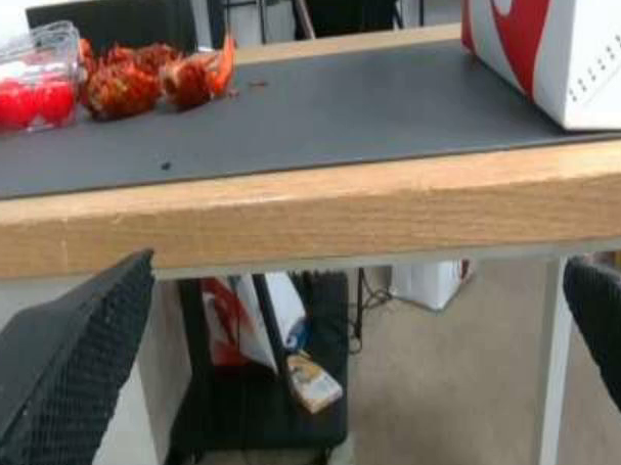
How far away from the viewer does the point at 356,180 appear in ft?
0.692

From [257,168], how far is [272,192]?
0.033m

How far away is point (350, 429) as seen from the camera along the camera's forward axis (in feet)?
4.162

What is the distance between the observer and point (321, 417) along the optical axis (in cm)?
120.6

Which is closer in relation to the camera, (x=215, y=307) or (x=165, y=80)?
(x=165, y=80)

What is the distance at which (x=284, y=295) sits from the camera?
54.39 inches

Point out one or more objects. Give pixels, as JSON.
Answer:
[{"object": "shells", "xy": [150, 74]}]

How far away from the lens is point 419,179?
20.5 centimetres

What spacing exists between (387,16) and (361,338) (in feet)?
3.549

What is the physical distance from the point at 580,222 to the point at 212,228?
149mm

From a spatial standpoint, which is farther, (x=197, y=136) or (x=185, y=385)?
(x=185, y=385)

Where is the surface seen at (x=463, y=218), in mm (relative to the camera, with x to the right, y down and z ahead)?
(62, -4, 199)

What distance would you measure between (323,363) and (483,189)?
1.192 metres

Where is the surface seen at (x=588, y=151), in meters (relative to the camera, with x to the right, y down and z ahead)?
(0.115, -0.025, 0.203)

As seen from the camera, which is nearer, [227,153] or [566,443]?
[227,153]

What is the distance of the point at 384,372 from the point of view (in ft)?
4.690

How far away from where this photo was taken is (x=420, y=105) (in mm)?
306

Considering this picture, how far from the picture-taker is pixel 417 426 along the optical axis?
1253 millimetres
